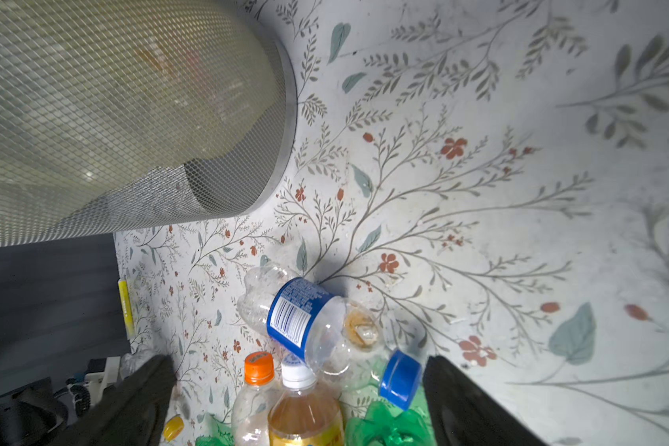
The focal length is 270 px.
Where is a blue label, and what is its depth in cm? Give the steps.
Position in the image: (301, 299)
Edge pixels: (271, 304), (312, 323)
Size in the image = √((312 − 271)² + (323 − 304)²) = 45 px
Real size ≈ 3.7 cm
Distance = focal length × real size ÷ size in the image = 270 × 3.7 ÷ 45 = 22.2 cm
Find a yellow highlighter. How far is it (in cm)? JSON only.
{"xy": [121, 282], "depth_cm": 63.1}
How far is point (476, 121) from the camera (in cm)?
16.9
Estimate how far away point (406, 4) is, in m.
0.19
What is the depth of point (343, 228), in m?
0.24
